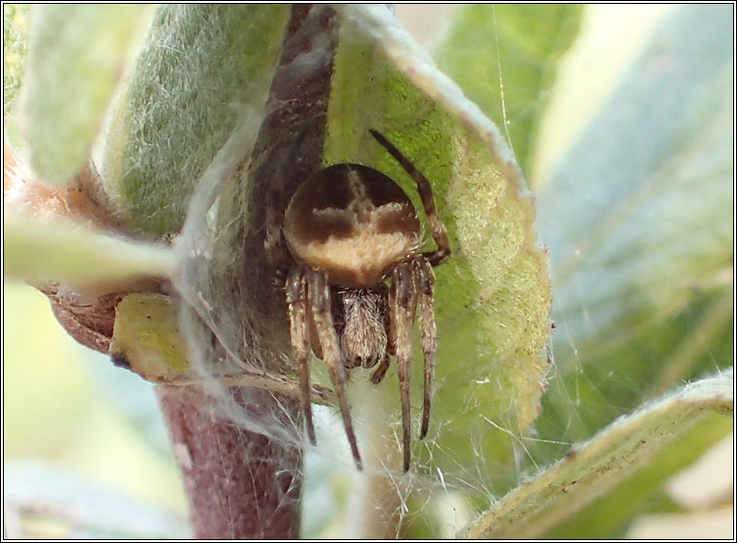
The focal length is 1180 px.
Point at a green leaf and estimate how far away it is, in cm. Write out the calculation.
Position in the image: (476, 228)
Opposite edges: (379, 6), (508, 457)
Size in the image = sqrt((508 - 379)**2 + (457 - 6)**2) = 469 px
True size ~ 1.8 cm
Depth = focal length * true size / size in the image = 1180 * 1.8 / 469 = 4.5 cm
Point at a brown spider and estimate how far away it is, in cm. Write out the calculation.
Position in the image: (354, 276)
Opposite edges: (360, 466), (371, 130)
Size in the image = sqrt((371 - 360)**2 + (466 - 130)**2) = 336 px
True size ~ 1.5 cm
Depth = focal length * true size / size in the image = 1180 * 1.5 / 336 = 5.3 cm
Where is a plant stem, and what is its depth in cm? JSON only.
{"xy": [234, 468], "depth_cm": 5.3}
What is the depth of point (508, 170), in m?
0.04
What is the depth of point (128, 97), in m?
0.04
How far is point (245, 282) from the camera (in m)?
0.05
